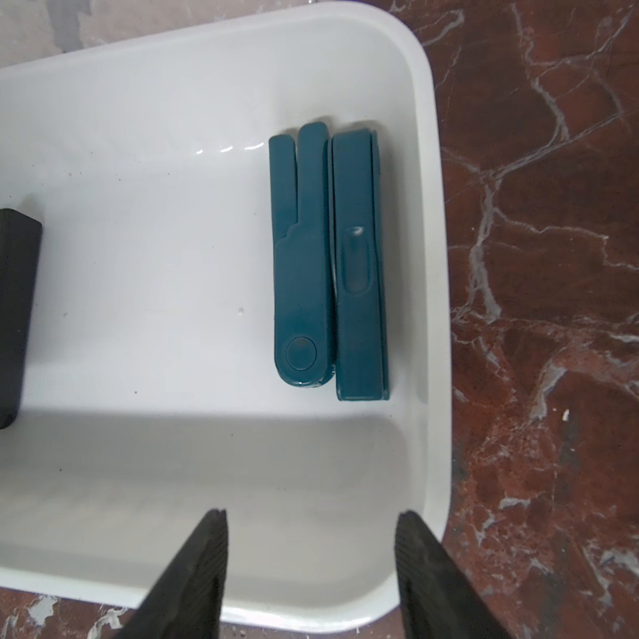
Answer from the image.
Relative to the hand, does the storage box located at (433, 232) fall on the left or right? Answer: With the gripper as reference, the storage box located at (433, 232) sits to the right.
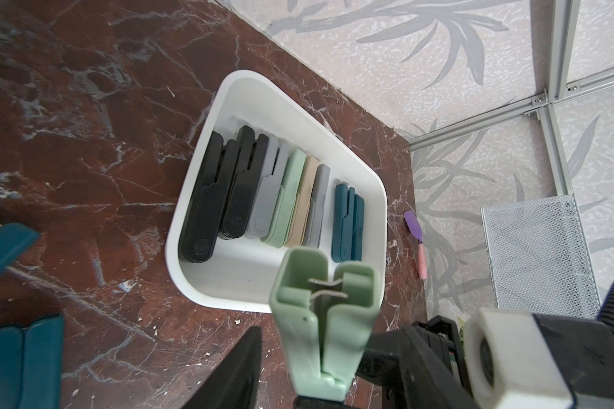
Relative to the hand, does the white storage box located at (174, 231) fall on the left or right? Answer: With the gripper as reference, the white storage box located at (174, 231) sits to the left.
